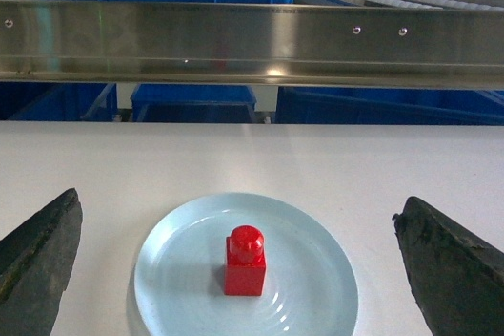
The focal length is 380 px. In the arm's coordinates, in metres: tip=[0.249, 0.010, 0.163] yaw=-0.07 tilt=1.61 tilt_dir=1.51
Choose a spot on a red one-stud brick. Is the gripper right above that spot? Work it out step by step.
Red one-stud brick: pixel (246, 262)
Spot straight below the gripper: below the picture
Error right in the picture ≈ 0.022 m
Error up in the picture ≈ 0.124 m
Picture right, in the arm's axes = (cos(yaw), sin(yaw)) = (cos(-0.07), sin(-0.07)) = (0.998, -0.070)
Picture up, in the arm's axes = (-sin(yaw), cos(yaw)) = (0.070, 0.998)
Move = error right · picture right + error up · picture up = 0.022 · (0.998, -0.070) + 0.124 · (0.070, 0.998) = (0.031, 0.122) m
Target = tip + move = (0.249, 0.010) + (0.031, 0.122) = (0.280, 0.132) m
Length of the move = √(0.031² + 0.122²) = 0.126 m
Lined up (within 0.02 m)? 0.126 ≥ 0.02, so no
